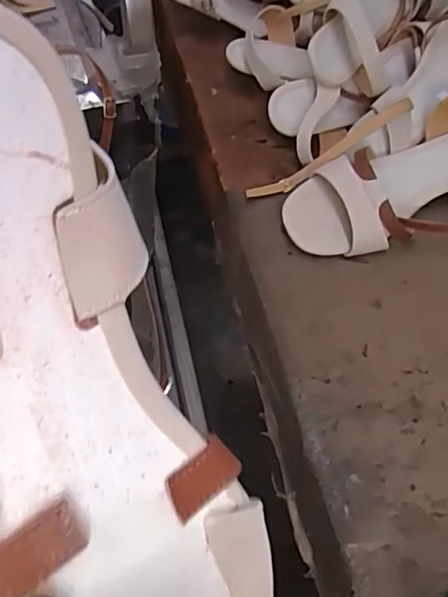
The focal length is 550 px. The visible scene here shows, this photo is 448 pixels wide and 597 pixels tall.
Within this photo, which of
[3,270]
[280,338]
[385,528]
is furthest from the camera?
[280,338]

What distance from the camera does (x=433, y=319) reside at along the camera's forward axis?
1.584 feet

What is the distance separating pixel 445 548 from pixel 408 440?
7.1cm

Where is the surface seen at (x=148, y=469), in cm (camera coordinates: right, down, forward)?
(-2.1, 4.4, 14.3)

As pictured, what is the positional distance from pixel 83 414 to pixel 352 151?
0.457m

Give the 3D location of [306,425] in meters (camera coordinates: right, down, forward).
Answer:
(0.056, 0.092, 0.419)

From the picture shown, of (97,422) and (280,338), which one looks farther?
(280,338)

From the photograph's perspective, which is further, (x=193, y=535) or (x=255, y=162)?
(x=255, y=162)

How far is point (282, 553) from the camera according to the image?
1.023 metres

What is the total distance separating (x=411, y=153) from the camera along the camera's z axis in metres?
0.540

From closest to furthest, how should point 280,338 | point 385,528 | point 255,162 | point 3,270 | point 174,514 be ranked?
point 3,270
point 174,514
point 385,528
point 280,338
point 255,162

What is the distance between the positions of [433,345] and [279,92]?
0.279 meters

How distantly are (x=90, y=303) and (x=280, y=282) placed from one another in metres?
0.344

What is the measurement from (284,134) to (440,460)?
0.322 m

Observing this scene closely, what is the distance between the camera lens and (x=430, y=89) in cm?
56.1

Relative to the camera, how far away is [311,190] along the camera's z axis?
0.511m

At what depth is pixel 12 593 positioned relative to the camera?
12.0 cm

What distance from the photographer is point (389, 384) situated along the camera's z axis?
0.446 m

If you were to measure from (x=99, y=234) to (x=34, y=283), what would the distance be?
0.075ft

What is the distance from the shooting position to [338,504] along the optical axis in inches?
15.52

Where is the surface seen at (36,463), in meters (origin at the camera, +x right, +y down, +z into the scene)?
(-0.045, 0.039, 0.127)

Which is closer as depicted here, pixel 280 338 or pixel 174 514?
pixel 174 514

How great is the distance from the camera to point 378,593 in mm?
369
